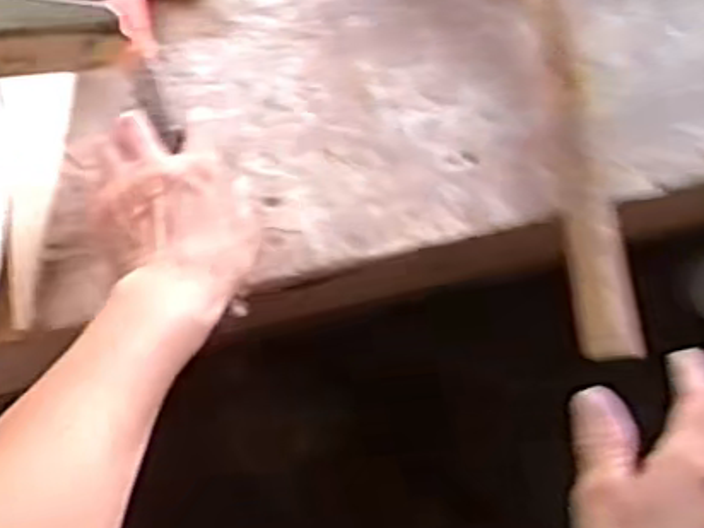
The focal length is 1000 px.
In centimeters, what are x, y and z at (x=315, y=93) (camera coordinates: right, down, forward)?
(-2.9, -11.9, 69.6)

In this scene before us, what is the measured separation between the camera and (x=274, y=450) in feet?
4.449

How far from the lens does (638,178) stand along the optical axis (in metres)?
0.695

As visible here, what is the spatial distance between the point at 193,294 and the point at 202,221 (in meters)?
0.063

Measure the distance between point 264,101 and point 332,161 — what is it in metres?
0.063

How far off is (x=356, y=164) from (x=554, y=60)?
149 mm

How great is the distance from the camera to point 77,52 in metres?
0.295

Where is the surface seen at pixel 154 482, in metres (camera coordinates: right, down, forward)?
(-0.261, 0.284, 1.294)

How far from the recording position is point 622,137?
708 mm

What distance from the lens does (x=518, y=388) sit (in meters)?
1.263

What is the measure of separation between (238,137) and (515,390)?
69.1 centimetres

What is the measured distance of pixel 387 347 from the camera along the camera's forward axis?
132.2 cm

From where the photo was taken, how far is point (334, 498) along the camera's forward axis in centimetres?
135.5

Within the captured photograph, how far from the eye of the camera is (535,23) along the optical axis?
2.342ft

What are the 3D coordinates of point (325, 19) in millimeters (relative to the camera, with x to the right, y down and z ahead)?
(-21, -170, 698)

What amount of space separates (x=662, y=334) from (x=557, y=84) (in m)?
1.330

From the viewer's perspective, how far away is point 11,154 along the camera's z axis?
0.631m
